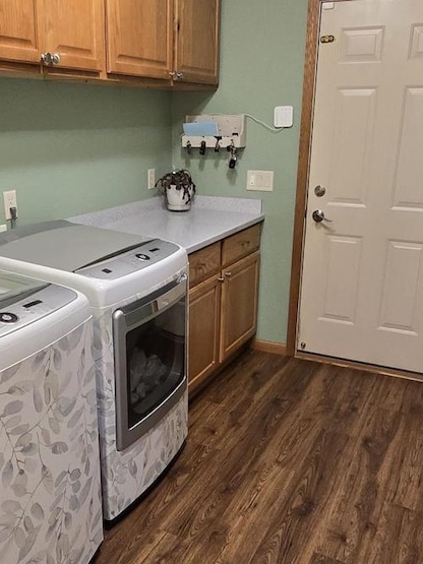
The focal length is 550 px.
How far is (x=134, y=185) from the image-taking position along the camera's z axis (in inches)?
123

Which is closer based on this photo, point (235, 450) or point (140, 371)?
point (140, 371)

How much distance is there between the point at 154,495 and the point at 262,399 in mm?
962

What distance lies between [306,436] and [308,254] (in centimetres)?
113

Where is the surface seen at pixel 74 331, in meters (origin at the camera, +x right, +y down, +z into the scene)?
(-0.38, 0.14, 1.54)

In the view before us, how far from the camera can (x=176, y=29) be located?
273 cm

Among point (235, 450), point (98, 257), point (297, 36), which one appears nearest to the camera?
point (98, 257)

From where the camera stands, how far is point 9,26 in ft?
5.79

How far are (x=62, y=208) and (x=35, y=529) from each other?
1532 mm

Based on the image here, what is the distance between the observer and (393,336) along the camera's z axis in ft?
10.7

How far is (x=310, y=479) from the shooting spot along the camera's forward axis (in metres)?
2.36

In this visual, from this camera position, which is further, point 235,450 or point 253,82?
point 253,82

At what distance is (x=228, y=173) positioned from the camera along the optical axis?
3397 mm

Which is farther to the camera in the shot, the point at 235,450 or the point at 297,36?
the point at 297,36

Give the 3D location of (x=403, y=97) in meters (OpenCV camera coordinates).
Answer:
(0.99, -0.96, 2.94)

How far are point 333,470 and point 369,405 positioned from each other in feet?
2.12

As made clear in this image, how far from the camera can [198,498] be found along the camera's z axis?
7.22ft

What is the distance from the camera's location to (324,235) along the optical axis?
3.28 meters

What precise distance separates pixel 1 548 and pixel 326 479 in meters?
1.44

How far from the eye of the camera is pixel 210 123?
3.29 meters

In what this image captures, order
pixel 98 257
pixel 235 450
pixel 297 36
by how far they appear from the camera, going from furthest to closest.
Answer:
pixel 297 36
pixel 235 450
pixel 98 257

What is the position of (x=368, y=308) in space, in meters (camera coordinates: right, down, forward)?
(0.91, 0.16, 3.28)

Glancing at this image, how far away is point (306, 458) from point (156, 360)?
89 cm
